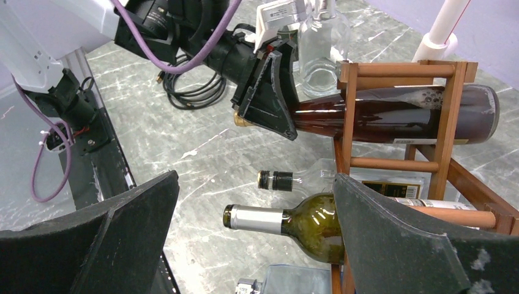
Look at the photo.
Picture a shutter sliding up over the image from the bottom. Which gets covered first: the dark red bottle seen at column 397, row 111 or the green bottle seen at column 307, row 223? The green bottle
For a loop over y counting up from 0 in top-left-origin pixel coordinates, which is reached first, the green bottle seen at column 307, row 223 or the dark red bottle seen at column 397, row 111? The dark red bottle
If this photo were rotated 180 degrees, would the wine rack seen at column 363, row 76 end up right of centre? No
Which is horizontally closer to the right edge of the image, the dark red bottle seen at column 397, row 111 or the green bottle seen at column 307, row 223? The dark red bottle
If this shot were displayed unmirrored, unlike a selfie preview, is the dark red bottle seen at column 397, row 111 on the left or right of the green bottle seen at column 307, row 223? Right
